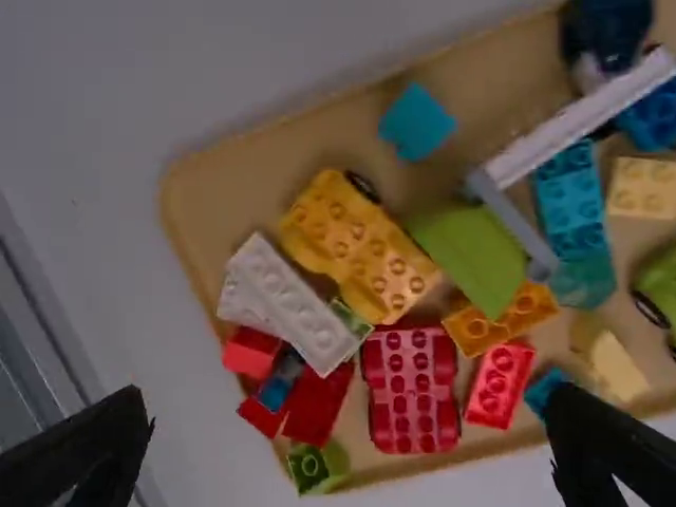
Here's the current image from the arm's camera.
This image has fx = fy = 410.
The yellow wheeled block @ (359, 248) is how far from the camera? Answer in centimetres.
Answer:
24.7 centimetres
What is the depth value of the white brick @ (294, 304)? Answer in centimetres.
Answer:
25.9 centimetres
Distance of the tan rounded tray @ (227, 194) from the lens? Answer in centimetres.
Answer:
27.0 centimetres
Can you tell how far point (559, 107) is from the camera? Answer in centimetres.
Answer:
23.6 centimetres
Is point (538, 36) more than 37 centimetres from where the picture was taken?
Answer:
No
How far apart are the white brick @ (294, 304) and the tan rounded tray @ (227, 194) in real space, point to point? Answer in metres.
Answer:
0.085 metres
